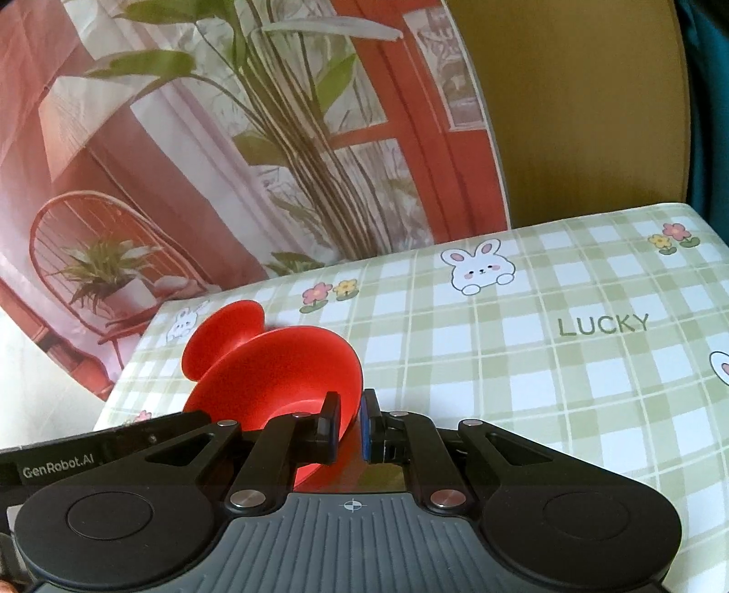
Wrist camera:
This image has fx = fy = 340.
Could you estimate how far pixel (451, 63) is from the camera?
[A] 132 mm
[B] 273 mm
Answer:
[B] 273 mm
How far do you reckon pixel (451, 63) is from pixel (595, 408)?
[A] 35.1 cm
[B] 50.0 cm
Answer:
[A] 35.1 cm
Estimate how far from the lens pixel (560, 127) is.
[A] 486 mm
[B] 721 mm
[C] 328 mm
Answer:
[C] 328 mm
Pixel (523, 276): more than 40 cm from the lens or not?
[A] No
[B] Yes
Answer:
[A] No
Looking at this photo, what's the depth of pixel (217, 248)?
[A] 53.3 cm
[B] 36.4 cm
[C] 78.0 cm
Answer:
[A] 53.3 cm
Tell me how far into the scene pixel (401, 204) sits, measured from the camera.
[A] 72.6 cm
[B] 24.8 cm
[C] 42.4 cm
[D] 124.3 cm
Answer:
[C] 42.4 cm
